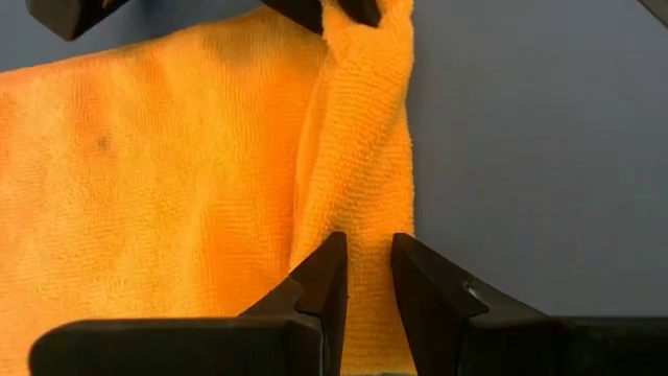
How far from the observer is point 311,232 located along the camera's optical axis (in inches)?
4.44

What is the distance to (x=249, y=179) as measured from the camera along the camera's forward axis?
0.14m

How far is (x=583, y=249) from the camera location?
0.388ft

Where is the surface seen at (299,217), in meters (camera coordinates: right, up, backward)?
(-0.014, -0.010, -0.124)

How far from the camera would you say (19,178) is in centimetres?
15.9

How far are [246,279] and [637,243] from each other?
140mm

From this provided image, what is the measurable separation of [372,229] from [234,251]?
0.06 meters

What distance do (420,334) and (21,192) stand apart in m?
0.19

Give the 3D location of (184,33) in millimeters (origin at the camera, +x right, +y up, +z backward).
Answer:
(-73, 75, -160)

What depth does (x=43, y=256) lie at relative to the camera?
14.8cm

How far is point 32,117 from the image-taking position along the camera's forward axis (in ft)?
0.54

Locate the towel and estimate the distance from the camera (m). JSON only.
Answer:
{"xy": [360, 188], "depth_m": 0.116}

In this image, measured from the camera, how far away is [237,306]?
0.408 feet

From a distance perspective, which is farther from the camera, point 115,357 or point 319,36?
point 319,36

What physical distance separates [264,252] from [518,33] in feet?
0.45

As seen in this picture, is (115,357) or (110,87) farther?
(110,87)

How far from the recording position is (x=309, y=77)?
14.5 centimetres
